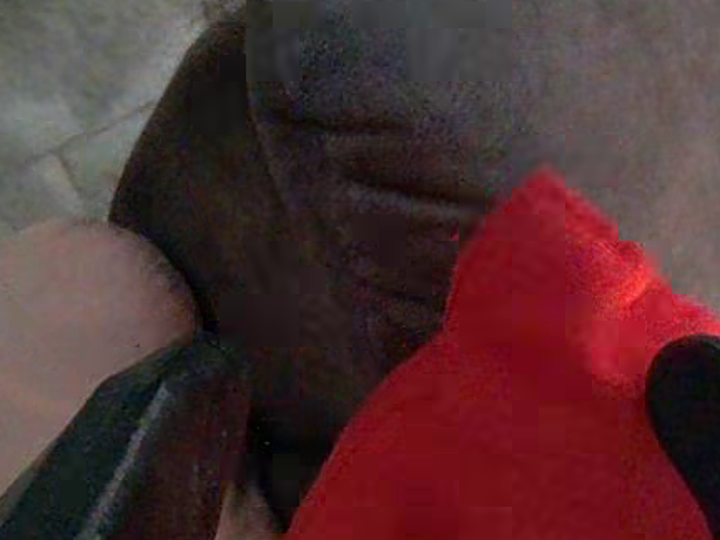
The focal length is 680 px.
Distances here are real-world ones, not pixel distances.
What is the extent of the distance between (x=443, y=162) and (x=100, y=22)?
66.7 centimetres

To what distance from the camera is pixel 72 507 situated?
61 mm

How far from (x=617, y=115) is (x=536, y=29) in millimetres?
37

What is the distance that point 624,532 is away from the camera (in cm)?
9.6

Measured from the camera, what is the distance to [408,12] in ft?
0.623

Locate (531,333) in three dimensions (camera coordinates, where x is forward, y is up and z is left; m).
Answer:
(0.117, -0.011, -0.030)

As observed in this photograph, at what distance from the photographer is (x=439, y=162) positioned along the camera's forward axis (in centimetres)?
18.9

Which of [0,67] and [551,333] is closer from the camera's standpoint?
[551,333]

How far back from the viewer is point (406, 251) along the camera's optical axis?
20.3 cm

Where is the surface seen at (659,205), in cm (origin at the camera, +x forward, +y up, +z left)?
(21.7, 2.1, -9.8)

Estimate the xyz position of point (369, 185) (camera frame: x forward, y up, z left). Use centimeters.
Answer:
(19.8, 2.4, -0.3)

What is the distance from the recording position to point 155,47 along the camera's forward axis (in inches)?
30.47

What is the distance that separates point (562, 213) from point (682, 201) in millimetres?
124

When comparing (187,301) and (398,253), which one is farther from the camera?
(187,301)

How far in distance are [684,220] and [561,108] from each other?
0.068 m

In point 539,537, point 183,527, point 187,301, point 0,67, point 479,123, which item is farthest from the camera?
point 0,67

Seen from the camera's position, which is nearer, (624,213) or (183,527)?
(183,527)

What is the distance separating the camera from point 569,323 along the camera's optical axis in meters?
0.113

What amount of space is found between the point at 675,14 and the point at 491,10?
0.078 m

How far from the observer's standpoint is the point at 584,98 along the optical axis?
0.199 meters

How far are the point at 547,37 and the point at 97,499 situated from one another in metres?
0.178

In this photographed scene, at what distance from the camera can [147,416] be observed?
0.236ft

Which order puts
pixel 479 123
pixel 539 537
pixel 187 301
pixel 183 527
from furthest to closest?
1. pixel 187 301
2. pixel 479 123
3. pixel 539 537
4. pixel 183 527
